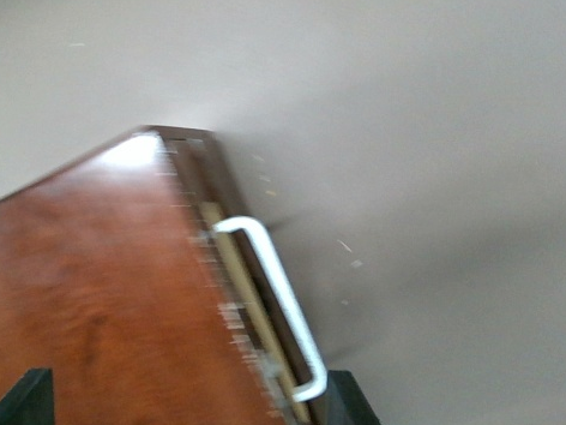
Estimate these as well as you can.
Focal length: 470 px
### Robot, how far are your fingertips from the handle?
8.8 inches.

